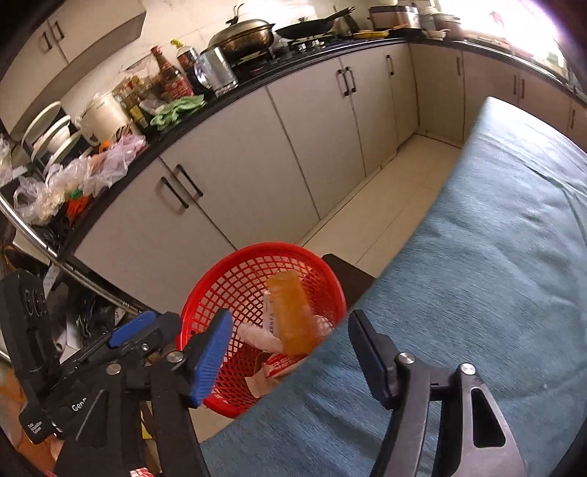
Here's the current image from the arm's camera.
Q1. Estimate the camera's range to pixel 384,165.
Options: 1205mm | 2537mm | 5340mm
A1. 1205mm

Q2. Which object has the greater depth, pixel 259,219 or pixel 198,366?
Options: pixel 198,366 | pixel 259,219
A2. pixel 259,219

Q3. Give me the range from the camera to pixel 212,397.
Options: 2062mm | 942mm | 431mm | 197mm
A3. 197mm

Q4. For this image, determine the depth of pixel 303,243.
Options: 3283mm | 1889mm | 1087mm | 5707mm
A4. 1087mm

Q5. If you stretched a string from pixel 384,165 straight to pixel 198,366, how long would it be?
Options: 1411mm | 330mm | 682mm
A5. 1411mm

